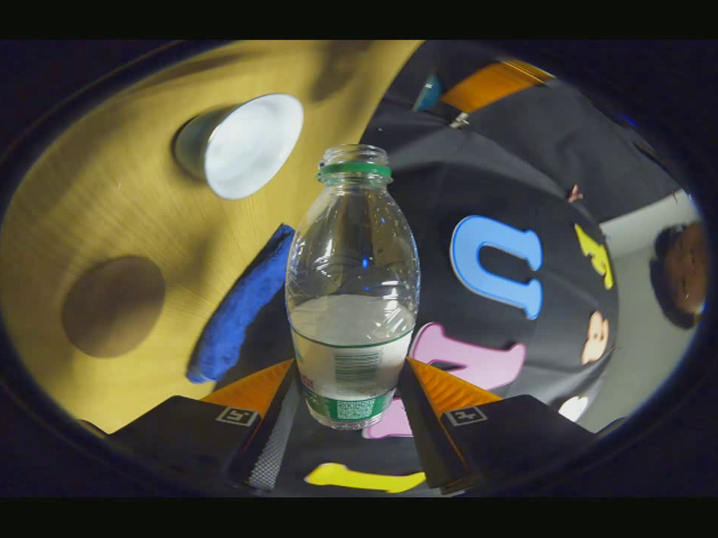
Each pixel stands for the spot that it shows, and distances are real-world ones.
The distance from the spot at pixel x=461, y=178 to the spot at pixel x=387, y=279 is 666 mm.
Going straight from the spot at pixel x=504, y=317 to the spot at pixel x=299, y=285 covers 530 mm.
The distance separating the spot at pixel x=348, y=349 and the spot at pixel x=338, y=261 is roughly 44 mm.
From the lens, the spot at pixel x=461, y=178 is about 585 mm away.
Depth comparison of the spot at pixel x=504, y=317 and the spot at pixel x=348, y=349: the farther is the spot at pixel x=504, y=317.
